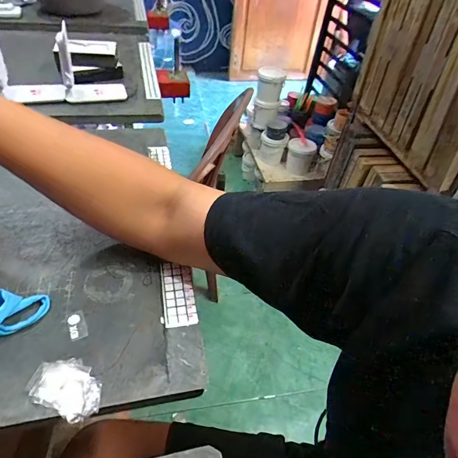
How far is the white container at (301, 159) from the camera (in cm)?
162.4
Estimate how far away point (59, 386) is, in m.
0.289
